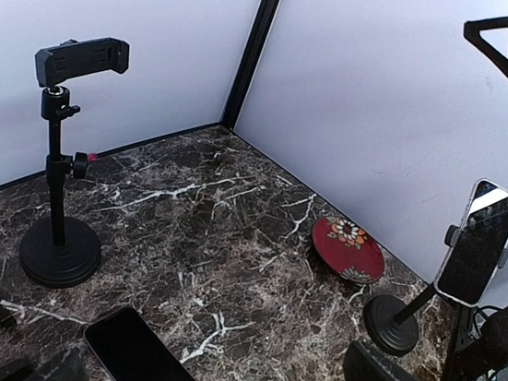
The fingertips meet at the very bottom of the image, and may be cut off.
Gripper vs the phone at (153, 378) in the camera picture: move up or move down to point straight at it?
down

In the direction the gripper is pointing, how far off is the phone at (153, 378)? (in mm) A rough figure will do. Number only.
129

Tell me whether the phone at (153, 378) is left or right of the end effector.
left

